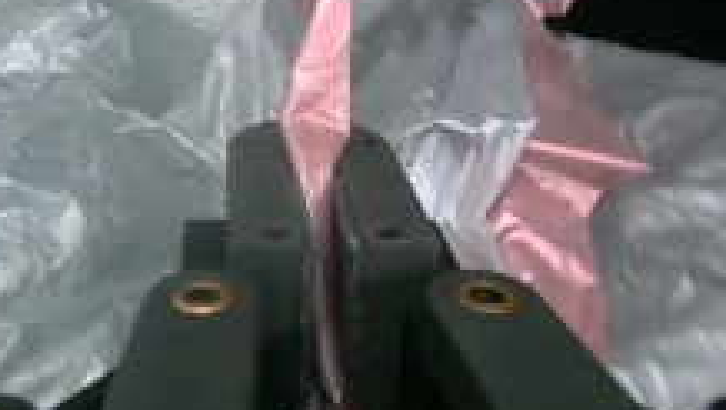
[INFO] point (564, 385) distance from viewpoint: 65 mm
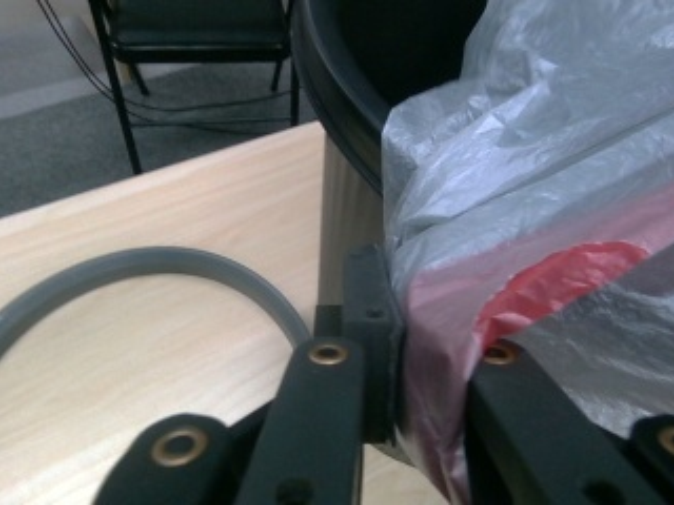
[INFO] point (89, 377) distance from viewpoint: 328 mm
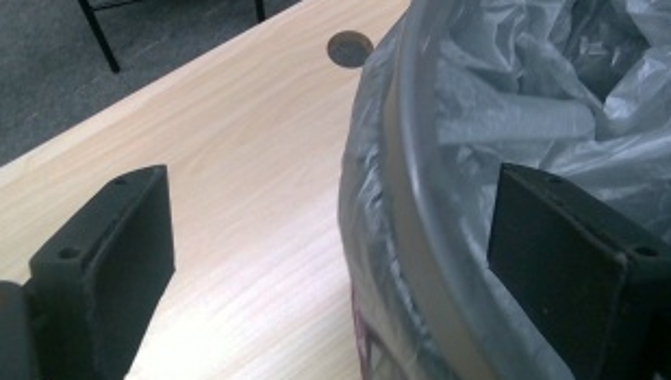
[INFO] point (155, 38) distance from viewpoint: 1284 mm
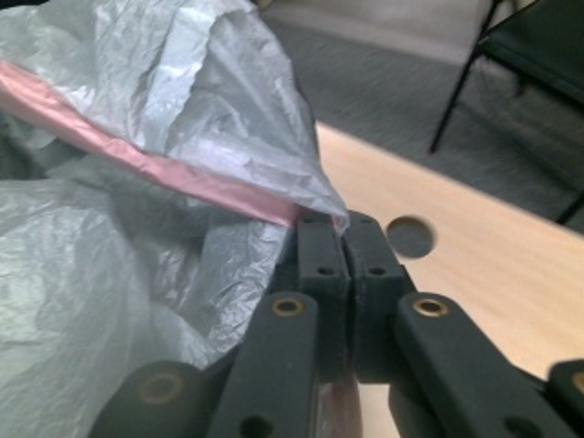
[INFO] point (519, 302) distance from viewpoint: 350 mm
